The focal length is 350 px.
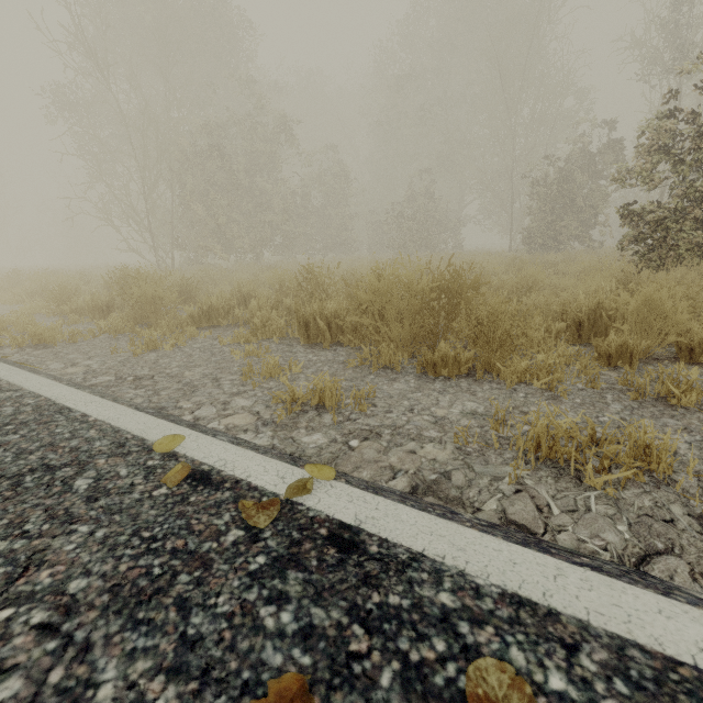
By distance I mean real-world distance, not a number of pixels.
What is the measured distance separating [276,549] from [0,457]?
127 centimetres

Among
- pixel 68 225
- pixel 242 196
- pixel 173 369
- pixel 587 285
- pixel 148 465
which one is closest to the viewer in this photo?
pixel 148 465

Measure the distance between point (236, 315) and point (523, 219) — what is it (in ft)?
55.2

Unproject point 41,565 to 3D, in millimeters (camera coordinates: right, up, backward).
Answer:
(-771, -531, -873)

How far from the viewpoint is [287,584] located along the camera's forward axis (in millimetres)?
814

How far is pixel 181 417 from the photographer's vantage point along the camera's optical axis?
1956 millimetres

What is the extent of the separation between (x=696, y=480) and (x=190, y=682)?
1.80m

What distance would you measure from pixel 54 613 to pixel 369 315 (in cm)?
252

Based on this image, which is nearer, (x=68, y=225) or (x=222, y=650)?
(x=222, y=650)

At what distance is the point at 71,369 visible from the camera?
2930 millimetres

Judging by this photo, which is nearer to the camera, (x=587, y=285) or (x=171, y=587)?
(x=171, y=587)

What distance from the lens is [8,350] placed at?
366 cm

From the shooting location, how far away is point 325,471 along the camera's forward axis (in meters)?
1.25

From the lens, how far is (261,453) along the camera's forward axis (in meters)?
1.43

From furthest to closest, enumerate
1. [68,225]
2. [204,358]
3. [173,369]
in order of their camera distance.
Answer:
[68,225] > [204,358] > [173,369]

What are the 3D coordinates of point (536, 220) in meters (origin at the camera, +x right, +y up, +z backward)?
(7.68, 5.44, -14.58)

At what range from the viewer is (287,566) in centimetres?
87

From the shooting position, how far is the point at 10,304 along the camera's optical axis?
25.3ft

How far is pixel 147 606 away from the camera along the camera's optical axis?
763 millimetres

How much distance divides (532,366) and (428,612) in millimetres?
2118

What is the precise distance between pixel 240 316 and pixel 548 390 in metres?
3.62

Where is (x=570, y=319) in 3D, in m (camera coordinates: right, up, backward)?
(2.01, 0.30, -3.22)

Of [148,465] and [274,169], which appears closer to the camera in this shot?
[148,465]
